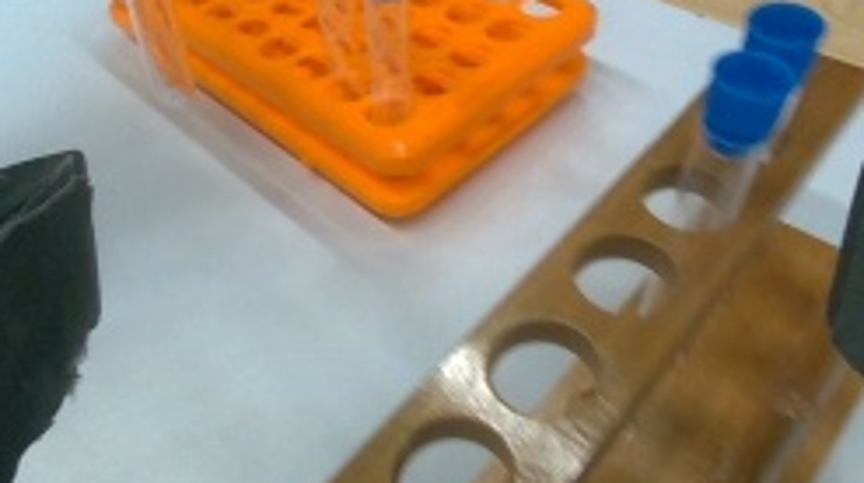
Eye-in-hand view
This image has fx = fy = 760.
How far does the camera sit from the blue cap located at 753,82 (mm)? -> 155
I'd like to know the width of the blue cap located at 753,82. Answer in mm. -> 14
Give the depth of the orange rack located at 501,26 relative to the camera. Answer in mm. -> 318
How long is the blue cap located at 753,82 please (mm)? -> 22
